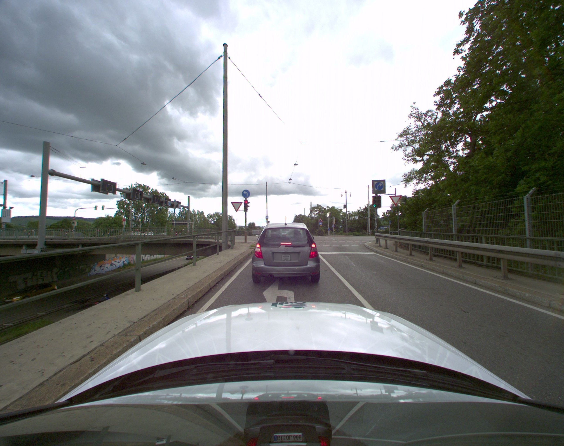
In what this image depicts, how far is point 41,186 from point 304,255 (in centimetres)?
2305

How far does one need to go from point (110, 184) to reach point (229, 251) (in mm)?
20617

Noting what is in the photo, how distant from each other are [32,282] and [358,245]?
136 feet

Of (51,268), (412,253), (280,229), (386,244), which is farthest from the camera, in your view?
(51,268)

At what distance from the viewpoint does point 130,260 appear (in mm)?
47077

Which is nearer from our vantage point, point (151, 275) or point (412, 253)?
point (412, 253)

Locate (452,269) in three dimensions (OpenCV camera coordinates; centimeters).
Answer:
(494, 139, 627)

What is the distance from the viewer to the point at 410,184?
2042 cm

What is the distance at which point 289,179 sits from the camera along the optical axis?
33.2 m

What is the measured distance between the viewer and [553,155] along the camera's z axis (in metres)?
7.12

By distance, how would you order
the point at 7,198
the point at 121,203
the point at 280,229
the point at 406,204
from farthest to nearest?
the point at 121,203, the point at 7,198, the point at 406,204, the point at 280,229

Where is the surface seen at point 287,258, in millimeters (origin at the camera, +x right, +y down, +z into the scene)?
(34, 904, 5311)

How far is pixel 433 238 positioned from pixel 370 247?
5502 millimetres

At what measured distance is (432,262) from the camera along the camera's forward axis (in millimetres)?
7441

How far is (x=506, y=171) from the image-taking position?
31.1ft

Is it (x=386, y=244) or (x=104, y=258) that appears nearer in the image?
(x=386, y=244)

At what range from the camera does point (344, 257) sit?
953 centimetres

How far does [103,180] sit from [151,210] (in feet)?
190

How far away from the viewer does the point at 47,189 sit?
16.8 m

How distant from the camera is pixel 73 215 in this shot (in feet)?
145

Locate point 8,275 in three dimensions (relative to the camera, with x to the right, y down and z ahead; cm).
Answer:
(-3354, 639, 2553)

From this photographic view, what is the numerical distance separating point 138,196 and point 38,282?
741 inches

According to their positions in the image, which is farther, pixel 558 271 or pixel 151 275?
pixel 151 275
